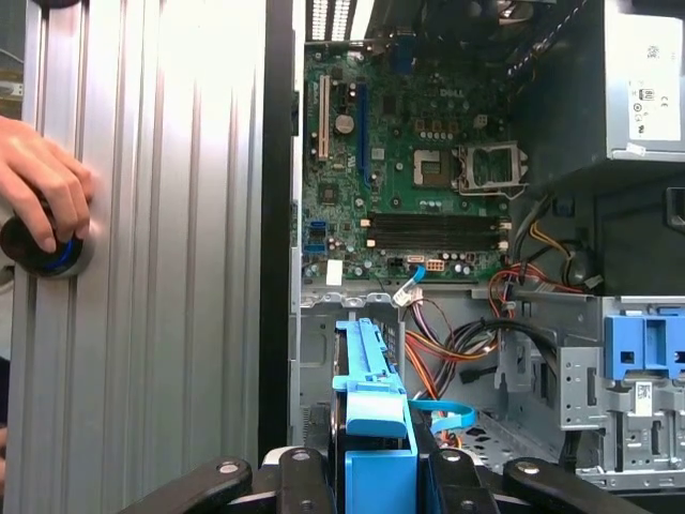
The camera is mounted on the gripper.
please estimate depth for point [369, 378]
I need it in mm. 144 millimeters, roughly.
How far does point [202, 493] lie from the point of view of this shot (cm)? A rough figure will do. Depth: 9 centimeters.
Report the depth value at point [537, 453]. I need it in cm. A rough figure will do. Its depth is about 35 centimeters.
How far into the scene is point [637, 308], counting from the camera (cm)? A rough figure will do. The camera is 31 centimeters from point [637, 308].
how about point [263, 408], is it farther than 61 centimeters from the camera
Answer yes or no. No
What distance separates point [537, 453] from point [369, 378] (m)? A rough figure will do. 0.28 meters or so.
